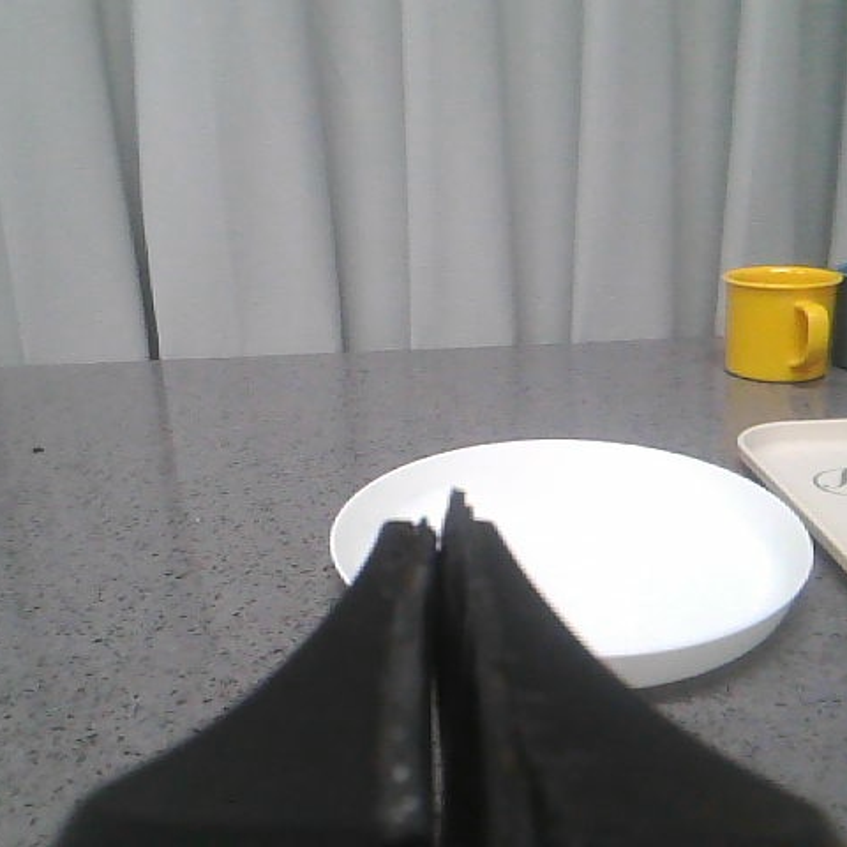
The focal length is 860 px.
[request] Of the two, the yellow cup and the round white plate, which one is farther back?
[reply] The yellow cup
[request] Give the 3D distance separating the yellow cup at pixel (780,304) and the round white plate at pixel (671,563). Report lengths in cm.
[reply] About 27.8 cm
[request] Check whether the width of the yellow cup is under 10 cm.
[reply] Yes
